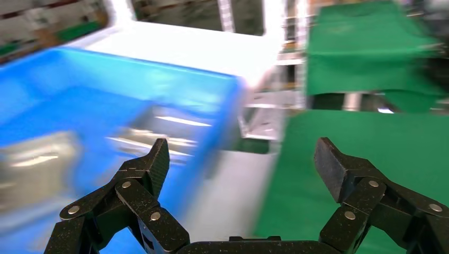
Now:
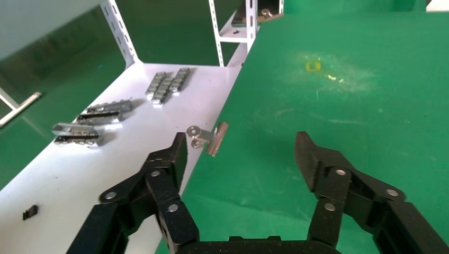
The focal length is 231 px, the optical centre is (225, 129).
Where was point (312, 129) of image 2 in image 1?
out of view
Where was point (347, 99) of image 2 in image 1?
hidden
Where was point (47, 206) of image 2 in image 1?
out of view
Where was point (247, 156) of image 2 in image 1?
out of view
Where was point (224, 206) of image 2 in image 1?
out of view
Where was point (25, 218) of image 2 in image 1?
out of view
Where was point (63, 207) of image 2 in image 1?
out of view
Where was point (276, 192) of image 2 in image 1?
out of view
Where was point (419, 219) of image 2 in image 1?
on the gripper
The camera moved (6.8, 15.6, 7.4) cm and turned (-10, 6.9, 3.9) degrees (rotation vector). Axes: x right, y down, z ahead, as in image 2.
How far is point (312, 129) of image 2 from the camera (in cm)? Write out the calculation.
Match in image 1: out of view, so can't triangulate
Depth by eye ≈ 38.5 cm
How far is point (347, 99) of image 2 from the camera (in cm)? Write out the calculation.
Match in image 1: hidden, so can't triangulate
Depth by eye ≈ 42.4 cm
